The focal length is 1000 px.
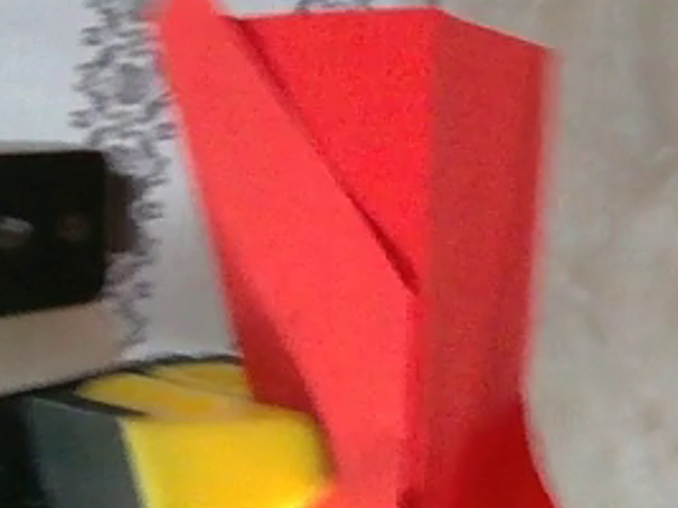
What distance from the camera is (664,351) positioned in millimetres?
381

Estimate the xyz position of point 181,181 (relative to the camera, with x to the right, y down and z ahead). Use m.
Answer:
(-0.114, -0.054, 0.761)

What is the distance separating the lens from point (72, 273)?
0.881 feet

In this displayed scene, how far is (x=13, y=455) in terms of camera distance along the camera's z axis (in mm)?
247

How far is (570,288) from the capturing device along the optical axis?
465 millimetres

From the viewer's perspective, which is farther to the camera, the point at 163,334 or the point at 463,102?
the point at 163,334

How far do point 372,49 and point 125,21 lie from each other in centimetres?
57.7

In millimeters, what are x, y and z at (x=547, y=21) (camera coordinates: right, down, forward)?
(112, -125, 522)

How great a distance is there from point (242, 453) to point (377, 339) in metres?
0.037

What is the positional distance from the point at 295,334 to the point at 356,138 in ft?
0.147

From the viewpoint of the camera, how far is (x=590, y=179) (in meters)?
0.455

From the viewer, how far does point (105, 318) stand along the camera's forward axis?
27.7cm

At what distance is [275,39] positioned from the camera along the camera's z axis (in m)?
0.211

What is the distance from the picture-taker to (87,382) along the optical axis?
0.842 feet

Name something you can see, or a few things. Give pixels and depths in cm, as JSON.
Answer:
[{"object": "plane", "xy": [389, 341], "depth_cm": 19.7}]

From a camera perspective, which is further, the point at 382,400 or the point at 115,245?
the point at 115,245

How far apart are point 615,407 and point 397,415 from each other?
0.244 metres

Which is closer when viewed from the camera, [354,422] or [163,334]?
[354,422]
